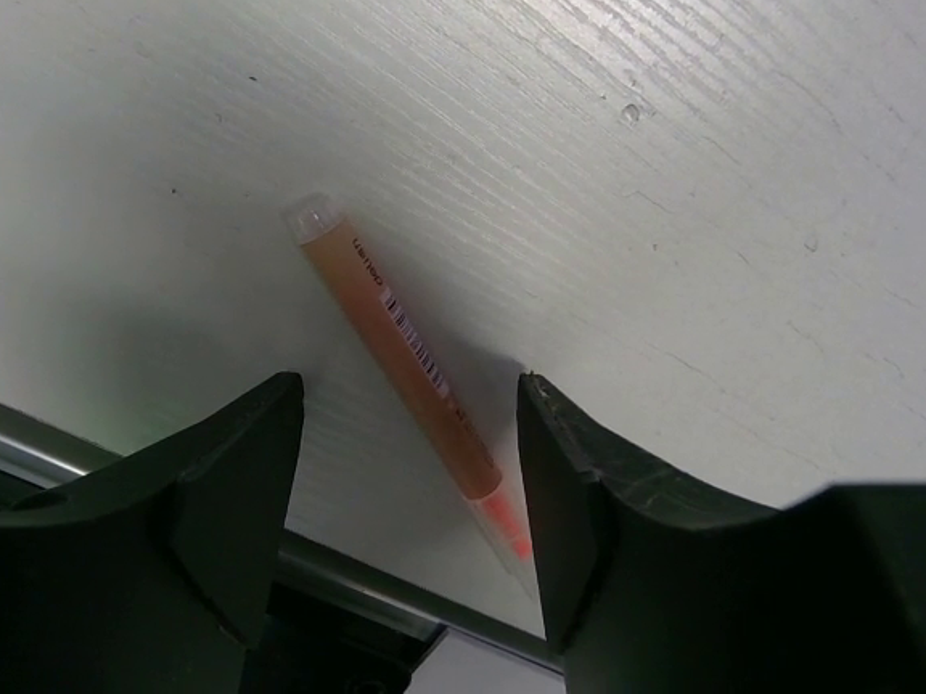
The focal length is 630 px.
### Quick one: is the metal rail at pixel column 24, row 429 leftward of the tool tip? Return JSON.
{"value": true}

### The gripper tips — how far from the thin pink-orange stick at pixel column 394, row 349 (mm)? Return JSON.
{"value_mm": 14}

